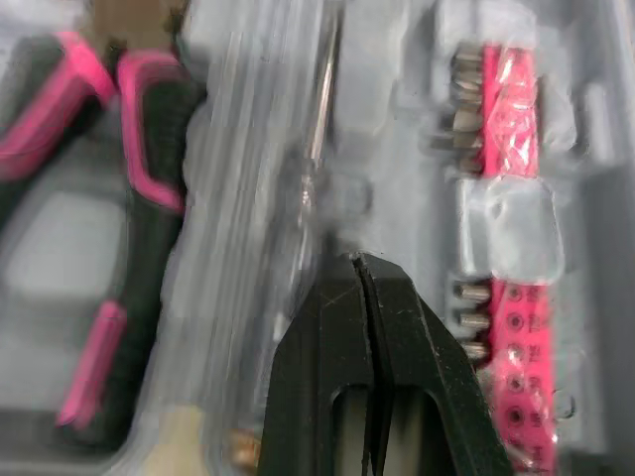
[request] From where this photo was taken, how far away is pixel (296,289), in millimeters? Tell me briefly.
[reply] I'd say 103 millimeters.
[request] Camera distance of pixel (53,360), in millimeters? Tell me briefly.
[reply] 93 millimeters, roughly.
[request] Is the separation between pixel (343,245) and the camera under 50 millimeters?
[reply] No.
